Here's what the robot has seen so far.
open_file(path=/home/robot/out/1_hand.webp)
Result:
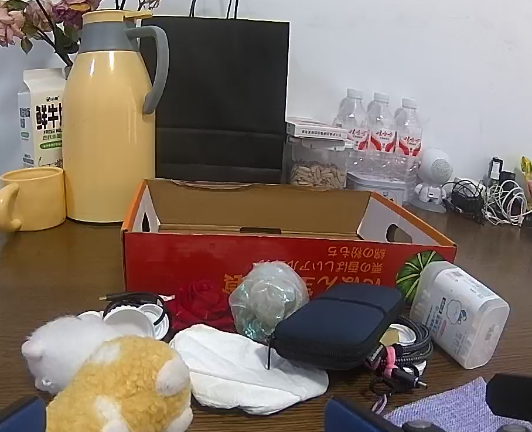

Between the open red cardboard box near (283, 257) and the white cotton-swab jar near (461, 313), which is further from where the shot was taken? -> the open red cardboard box
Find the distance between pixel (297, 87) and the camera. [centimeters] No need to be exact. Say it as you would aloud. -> eighty-seven centimetres
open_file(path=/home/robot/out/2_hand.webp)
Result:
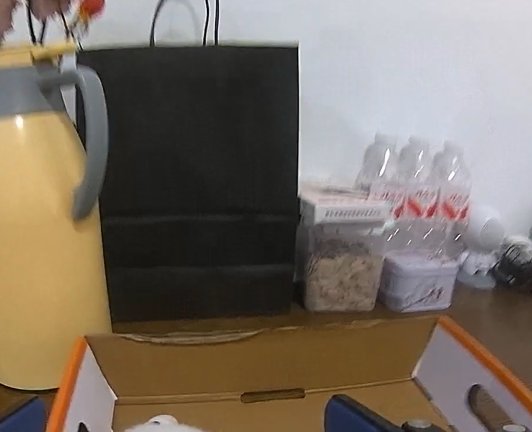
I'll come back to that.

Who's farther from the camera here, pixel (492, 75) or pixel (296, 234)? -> pixel (492, 75)
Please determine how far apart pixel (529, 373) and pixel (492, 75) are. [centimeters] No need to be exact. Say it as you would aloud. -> fifty-one centimetres
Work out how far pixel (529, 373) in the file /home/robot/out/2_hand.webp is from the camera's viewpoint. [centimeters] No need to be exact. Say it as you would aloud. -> forty-two centimetres
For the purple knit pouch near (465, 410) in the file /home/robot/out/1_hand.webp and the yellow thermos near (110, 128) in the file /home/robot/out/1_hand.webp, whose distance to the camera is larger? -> the yellow thermos
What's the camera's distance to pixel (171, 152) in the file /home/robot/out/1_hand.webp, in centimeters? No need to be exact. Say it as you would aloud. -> seventy-four centimetres
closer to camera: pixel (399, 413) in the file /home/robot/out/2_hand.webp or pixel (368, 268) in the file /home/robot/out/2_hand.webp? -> pixel (399, 413) in the file /home/robot/out/2_hand.webp
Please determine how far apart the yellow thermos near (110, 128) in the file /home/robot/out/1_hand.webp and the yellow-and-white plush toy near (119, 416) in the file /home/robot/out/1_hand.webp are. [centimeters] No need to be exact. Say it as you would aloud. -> forty-six centimetres
